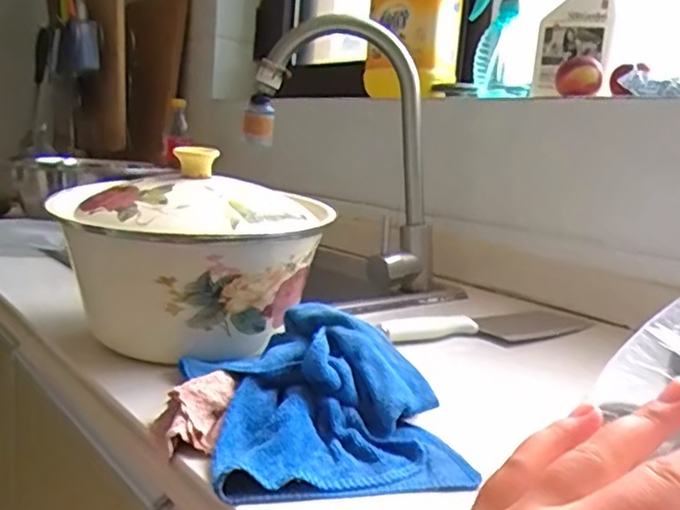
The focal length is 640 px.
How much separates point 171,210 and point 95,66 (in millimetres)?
1025

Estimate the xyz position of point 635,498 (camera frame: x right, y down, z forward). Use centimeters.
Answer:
(9.6, 7.9, 20.8)

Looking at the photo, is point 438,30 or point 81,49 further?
point 81,49

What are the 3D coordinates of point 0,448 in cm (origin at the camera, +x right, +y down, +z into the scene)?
(-62.5, 35.5, 117.8)

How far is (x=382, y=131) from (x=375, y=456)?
0.809 meters

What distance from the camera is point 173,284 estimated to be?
438 mm

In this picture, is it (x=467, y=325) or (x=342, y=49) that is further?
(x=342, y=49)

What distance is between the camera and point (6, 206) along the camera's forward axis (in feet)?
3.793

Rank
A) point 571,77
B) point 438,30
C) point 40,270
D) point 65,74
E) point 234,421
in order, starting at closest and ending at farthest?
1. point 234,421
2. point 571,77
3. point 40,270
4. point 438,30
5. point 65,74

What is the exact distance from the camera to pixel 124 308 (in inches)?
18.95

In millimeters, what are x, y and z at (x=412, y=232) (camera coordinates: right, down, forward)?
(87, -27, 773)

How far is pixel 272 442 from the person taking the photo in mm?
347

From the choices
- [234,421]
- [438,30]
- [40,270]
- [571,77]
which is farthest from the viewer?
[438,30]

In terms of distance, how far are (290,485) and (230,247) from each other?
178 millimetres

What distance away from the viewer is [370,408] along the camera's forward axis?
15.05 inches

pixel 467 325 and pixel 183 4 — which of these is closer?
pixel 467 325

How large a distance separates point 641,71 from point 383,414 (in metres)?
0.547

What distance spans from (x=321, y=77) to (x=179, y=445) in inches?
48.09

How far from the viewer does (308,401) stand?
38.4cm

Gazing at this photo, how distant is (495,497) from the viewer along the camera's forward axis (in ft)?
0.786

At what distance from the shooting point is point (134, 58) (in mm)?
1301

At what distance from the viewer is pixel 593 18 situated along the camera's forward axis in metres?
0.770

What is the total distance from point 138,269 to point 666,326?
341mm
